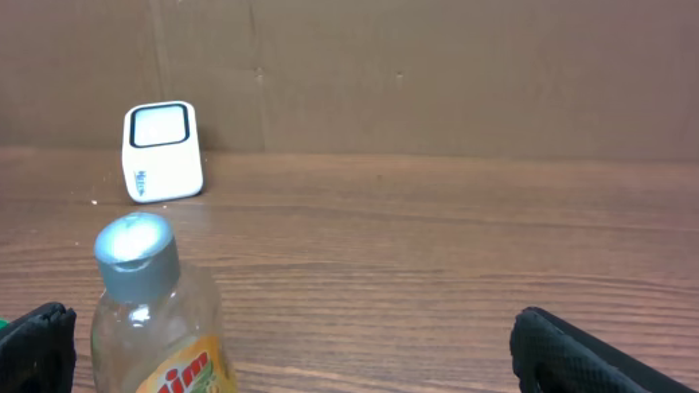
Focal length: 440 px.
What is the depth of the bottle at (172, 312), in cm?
18.8
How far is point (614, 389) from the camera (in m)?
0.07
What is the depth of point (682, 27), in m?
0.49
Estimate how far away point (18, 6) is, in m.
0.63
